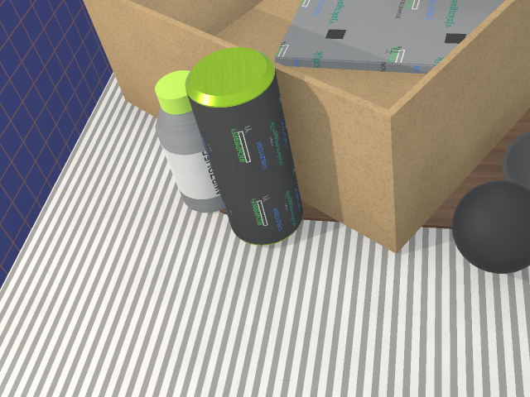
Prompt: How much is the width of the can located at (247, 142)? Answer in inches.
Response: 2.0 inches

